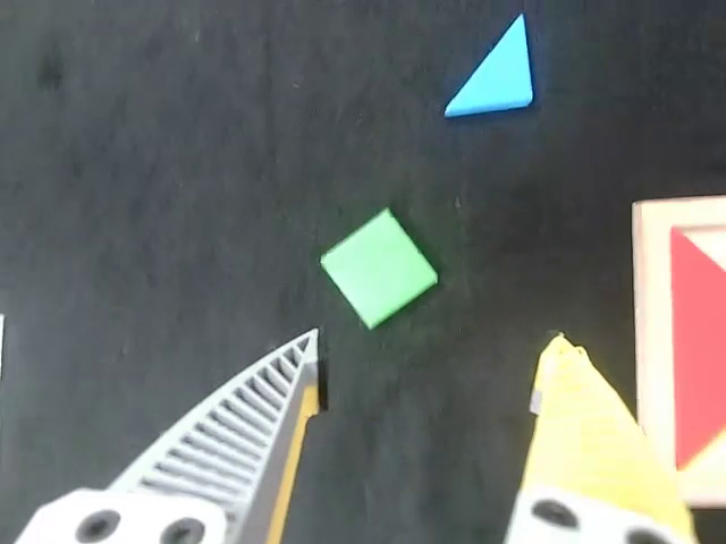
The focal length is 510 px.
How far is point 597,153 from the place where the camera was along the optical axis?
0.215 metres

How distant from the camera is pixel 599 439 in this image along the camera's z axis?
0.300ft

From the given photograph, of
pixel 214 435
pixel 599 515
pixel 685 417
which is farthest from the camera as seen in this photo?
pixel 685 417

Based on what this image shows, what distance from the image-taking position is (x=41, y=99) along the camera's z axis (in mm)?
248

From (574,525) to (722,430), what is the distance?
0.595 ft

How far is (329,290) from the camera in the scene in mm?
231

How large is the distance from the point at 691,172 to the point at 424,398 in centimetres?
14.4

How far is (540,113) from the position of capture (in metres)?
0.217

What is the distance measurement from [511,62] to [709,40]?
7.9 cm

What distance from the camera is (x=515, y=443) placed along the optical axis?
22.1 cm

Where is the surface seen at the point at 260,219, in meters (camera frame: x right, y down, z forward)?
(-0.047, -0.023, 0.234)

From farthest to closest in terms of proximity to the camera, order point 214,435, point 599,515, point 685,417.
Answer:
point 685,417
point 214,435
point 599,515

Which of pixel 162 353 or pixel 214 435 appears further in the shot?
pixel 162 353

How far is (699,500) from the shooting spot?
20.9 centimetres

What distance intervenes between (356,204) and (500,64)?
3.33 inches

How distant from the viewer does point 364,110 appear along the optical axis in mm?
227

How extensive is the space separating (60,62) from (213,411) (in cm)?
22.8

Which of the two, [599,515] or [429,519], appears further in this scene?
[429,519]

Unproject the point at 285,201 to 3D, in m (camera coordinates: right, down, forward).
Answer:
(-0.035, -0.031, 0.233)

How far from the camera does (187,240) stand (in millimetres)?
239

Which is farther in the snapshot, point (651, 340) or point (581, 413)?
point (651, 340)

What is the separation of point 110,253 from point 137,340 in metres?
0.044

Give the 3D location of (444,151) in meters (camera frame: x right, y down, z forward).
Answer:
(0.036, -0.052, 0.223)
